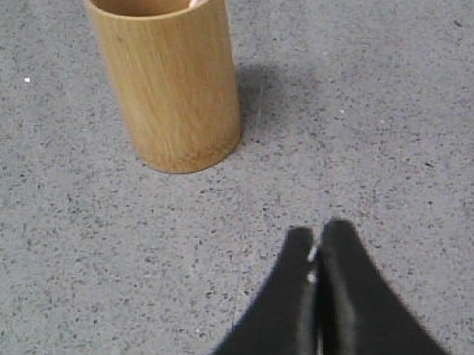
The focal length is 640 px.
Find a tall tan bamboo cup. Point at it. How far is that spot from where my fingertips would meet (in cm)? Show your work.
Where the fingertips would meet: pixel (332, 273), depth ≈ 11.7 cm
Tall tan bamboo cup: pixel (166, 48), depth ≈ 36.5 cm
Forward = object depth − fingertip depth = 36.5 − 11.7 = 24.8 cm
Right of the fingertips ≈ -8.8 cm
Down from the fingertips ≈ -6.0 cm
Straight-line distance = √(forward² + right² + down²) = √(24.8² + (-8.8)² + (-6.0)²) = 27.0 cm
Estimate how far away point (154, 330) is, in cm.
35.5
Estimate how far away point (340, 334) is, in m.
0.081
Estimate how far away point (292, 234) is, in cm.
10.7
